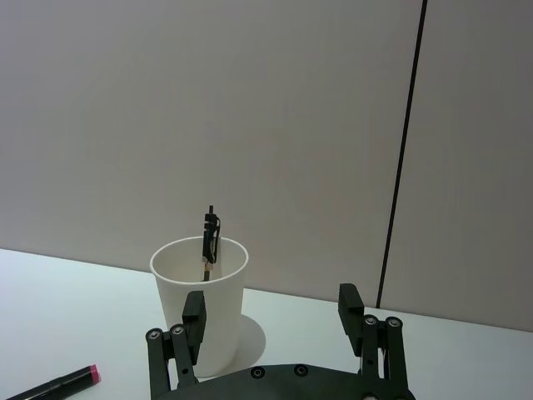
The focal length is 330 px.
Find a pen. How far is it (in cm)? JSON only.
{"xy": [60, 387], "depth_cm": 28.1}
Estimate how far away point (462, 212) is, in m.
0.345
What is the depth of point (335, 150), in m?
0.354
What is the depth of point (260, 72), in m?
0.342
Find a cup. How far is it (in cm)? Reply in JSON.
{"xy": [176, 266], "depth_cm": 32.2}
